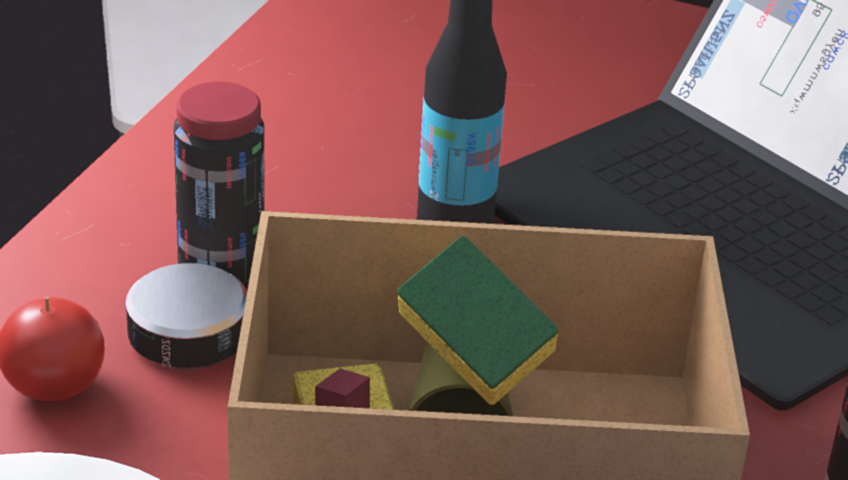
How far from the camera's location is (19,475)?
1.142 metres

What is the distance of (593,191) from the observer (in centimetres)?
144.6

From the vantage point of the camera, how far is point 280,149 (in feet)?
4.905

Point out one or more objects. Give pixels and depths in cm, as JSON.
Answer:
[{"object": "jar", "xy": [219, 176], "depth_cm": 126.7}, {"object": "laptop", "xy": [732, 181], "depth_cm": 146.6}]

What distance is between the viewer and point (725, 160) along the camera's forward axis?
149.2 centimetres

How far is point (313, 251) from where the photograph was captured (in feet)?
4.000

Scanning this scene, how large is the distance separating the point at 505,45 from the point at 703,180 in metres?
0.277

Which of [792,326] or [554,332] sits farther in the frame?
[792,326]

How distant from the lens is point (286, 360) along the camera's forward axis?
1266 mm

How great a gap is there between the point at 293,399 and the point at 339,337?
0.226ft

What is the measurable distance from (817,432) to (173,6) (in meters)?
1.669

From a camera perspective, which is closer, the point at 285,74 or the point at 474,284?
the point at 474,284

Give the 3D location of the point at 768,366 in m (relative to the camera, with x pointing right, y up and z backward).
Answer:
(0.241, -0.088, -1.274)

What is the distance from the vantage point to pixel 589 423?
41.26 inches

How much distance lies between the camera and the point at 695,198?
1.443 meters

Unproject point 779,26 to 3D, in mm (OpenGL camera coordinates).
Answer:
(295, 177, -1511)

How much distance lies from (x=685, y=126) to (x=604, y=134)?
0.238ft

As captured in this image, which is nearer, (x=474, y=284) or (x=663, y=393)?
(x=474, y=284)
